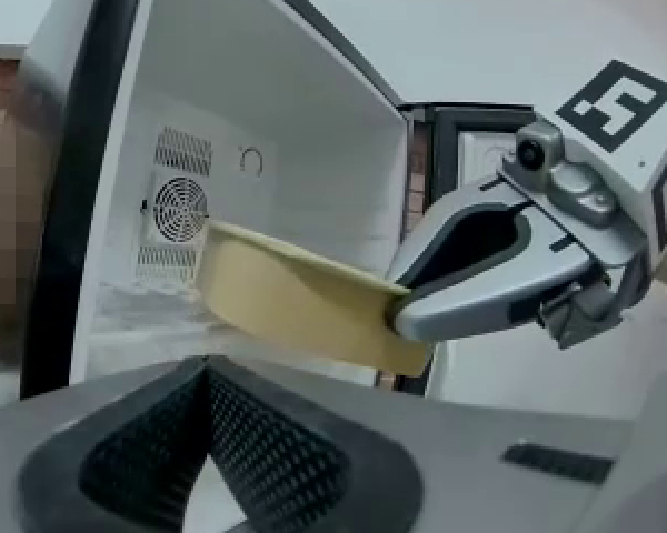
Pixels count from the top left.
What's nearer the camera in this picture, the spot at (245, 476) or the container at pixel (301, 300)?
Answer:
The spot at (245, 476).
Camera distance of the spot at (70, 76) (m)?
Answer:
About 0.090 m.
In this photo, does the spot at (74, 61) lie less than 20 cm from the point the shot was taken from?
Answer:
Yep.
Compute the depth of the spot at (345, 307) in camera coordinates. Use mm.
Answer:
About 178 mm.
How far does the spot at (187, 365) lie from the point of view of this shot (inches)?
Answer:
About 4.2 in.
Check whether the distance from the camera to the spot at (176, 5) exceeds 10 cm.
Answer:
Yep.
